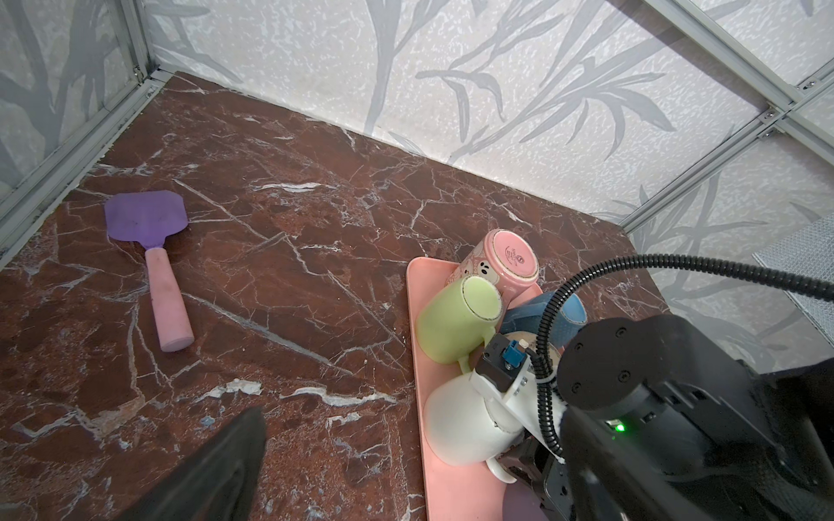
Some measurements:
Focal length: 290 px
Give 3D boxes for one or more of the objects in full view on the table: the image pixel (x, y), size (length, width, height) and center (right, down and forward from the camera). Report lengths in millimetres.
purple spatula: [147, 218], [196, 68, 28], [-273, 2, 310] mm

